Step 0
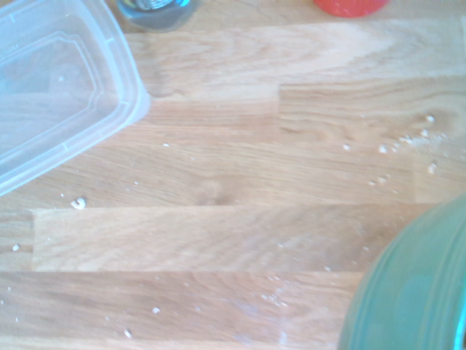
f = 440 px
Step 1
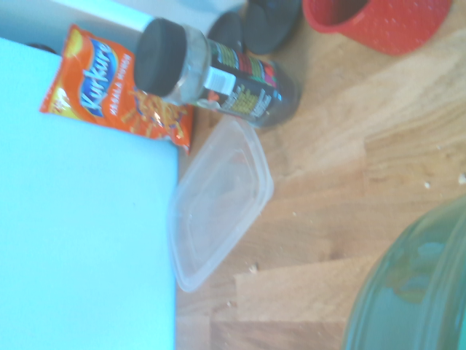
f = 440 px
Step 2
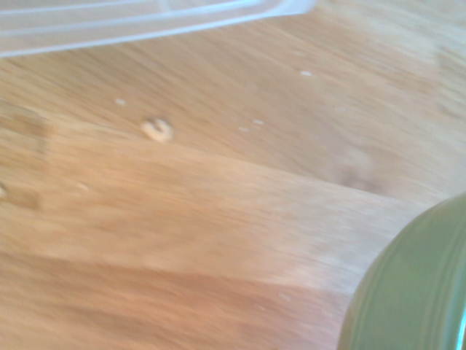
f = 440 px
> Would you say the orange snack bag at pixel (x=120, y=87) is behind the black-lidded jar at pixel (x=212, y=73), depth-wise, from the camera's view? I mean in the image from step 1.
yes
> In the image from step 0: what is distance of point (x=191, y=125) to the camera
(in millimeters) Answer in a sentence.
Point (x=191, y=125) sits 343 mm from the camera.
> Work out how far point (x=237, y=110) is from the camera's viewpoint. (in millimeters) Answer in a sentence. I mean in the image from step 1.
Point (x=237, y=110) is at a depth of 407 mm.
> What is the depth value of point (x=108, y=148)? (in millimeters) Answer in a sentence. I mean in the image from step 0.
Point (x=108, y=148) is at a depth of 346 mm.
